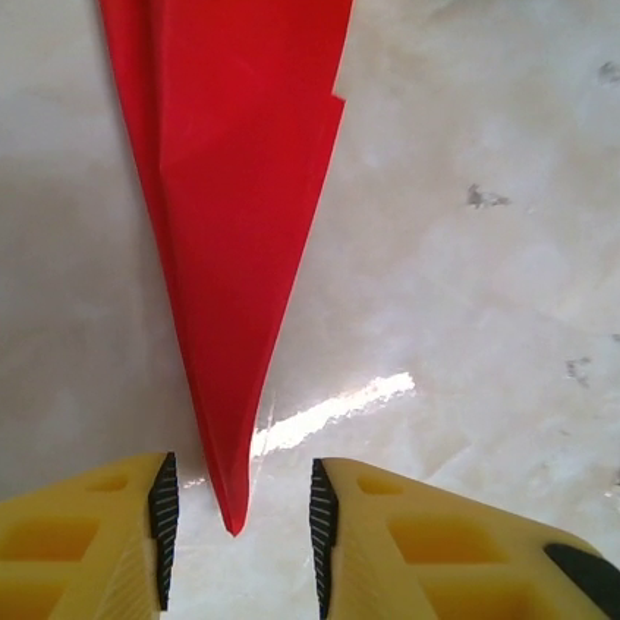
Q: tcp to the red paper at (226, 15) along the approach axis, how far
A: 58 mm
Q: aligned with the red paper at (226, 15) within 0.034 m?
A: no
